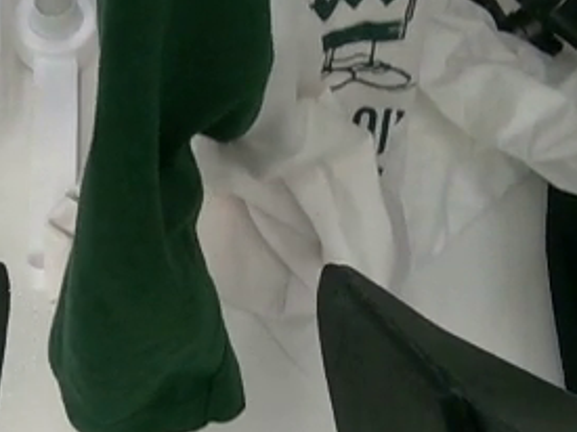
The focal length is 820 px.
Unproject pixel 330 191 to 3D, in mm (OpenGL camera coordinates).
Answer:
(20, 13, -425)

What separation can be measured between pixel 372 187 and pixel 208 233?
0.343ft

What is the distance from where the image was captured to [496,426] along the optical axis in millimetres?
81

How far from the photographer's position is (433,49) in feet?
1.692

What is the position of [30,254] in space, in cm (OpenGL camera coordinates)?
(-15.4, -2.3, -47.7)

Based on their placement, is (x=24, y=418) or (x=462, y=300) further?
(x=462, y=300)

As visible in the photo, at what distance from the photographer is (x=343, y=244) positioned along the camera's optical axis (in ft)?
1.453

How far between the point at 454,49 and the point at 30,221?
0.911ft

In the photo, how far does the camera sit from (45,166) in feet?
1.640

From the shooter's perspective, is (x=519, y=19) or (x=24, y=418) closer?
(x=24, y=418)

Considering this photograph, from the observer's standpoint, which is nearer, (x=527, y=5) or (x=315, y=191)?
(x=315, y=191)

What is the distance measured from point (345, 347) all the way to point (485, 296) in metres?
0.400

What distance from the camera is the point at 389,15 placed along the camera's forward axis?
1.338ft

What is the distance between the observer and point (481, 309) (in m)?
0.514

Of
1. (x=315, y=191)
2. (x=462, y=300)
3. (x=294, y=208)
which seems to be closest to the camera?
(x=315, y=191)

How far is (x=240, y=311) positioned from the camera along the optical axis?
46.8 cm

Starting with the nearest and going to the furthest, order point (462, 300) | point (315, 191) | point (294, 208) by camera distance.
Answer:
1. point (315, 191)
2. point (294, 208)
3. point (462, 300)

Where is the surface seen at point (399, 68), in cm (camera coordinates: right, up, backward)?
(5.9, 8.0, -45.3)

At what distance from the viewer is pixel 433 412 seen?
91 mm

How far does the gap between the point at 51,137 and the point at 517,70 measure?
280mm

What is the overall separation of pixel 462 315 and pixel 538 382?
42.4cm

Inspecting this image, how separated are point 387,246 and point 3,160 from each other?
0.833 feet

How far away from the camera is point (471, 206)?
1.743 feet
